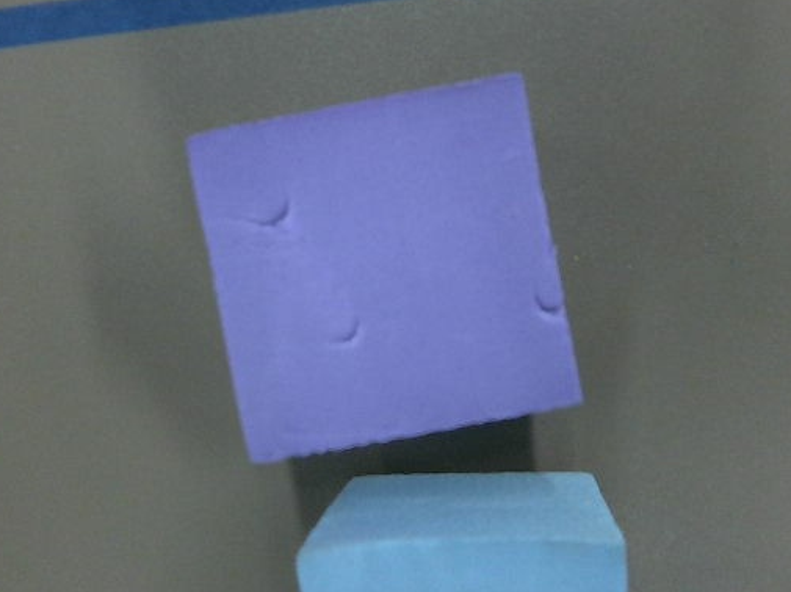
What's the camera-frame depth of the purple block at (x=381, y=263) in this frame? 12.9cm
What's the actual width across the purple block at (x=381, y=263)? 6.1cm
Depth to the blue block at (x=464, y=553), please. 13.2cm
